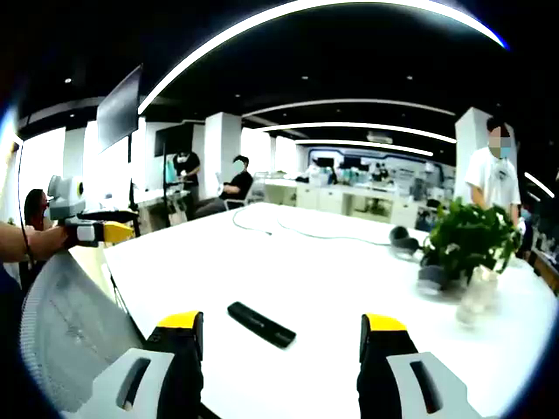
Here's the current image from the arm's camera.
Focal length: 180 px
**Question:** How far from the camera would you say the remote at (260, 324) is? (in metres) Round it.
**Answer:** 0.31 m

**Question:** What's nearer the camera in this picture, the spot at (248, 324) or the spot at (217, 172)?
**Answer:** the spot at (248, 324)

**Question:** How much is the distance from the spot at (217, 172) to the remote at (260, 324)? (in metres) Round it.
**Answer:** 2.88 m

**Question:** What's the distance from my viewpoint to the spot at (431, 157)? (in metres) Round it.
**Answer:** 3.41 m

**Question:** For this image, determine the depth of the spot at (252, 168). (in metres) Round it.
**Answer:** 4.11 m

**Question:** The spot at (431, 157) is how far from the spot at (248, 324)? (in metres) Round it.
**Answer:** 5.46 m

